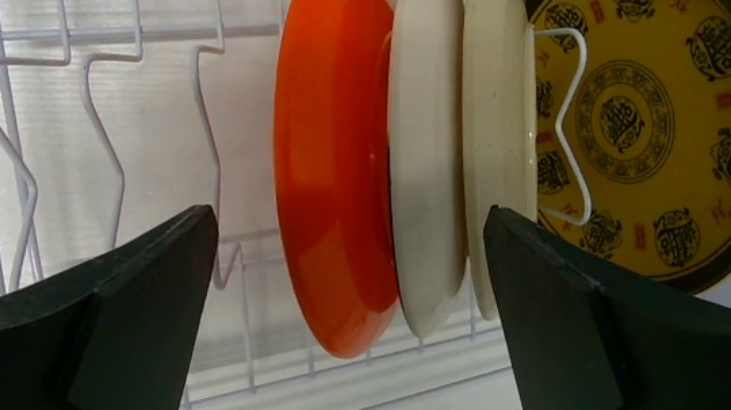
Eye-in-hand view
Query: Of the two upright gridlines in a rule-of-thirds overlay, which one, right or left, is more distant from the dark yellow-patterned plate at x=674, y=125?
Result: left
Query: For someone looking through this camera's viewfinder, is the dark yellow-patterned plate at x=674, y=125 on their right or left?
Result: right
